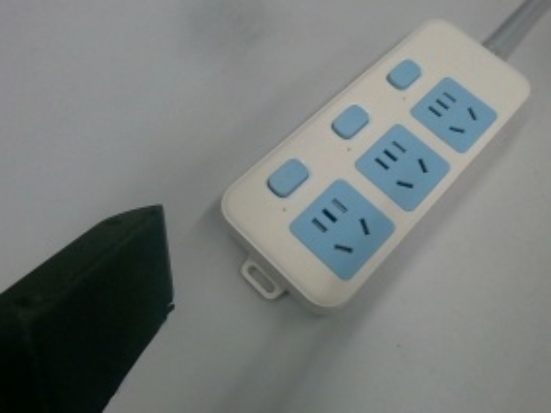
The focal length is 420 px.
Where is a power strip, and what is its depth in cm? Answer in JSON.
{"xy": [377, 167], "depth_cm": 19.7}
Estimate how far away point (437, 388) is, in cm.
18.8
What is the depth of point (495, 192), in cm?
23.0
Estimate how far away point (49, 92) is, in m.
0.229
